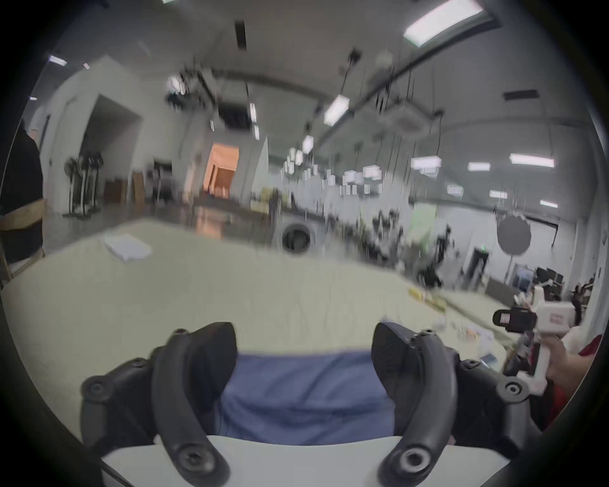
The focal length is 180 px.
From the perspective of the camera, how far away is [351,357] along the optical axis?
0.40 meters

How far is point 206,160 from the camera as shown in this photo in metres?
5.71

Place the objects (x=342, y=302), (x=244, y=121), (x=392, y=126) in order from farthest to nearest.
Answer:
(x=244, y=121) → (x=392, y=126) → (x=342, y=302)

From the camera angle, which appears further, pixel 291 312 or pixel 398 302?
pixel 398 302

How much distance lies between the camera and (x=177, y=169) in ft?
16.01

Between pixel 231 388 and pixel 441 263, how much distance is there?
5.08m

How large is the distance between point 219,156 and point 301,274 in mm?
6856

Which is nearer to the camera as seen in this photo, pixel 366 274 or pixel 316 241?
pixel 366 274

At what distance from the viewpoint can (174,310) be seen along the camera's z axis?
1.173 feet

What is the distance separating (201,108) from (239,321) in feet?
23.93

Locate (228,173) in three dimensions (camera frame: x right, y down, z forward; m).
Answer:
(-2.877, -2.677, 6.073)

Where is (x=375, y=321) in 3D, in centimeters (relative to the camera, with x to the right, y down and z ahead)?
(26.6, 29.3, 60.9)

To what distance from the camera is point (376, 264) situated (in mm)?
4857

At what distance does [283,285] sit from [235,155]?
6791mm

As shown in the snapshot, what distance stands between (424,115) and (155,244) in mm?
4441

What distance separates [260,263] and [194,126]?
674.0cm

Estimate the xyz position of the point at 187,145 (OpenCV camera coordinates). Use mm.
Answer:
(-4088, -3441, 4773)

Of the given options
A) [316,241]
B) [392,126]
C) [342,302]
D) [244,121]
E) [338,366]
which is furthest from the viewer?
[244,121]

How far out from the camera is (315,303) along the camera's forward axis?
64.4cm

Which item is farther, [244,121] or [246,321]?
[244,121]

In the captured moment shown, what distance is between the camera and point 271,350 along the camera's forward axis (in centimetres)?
36.6

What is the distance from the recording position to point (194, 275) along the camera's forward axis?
1.791ft

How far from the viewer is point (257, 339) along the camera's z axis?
0.39 m
